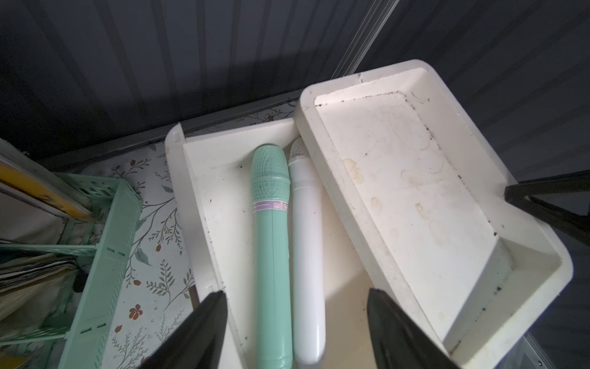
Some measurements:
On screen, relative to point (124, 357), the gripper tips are higher.
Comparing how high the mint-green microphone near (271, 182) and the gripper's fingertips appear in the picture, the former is higher.
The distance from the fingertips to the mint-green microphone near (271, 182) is 0.11 meters.
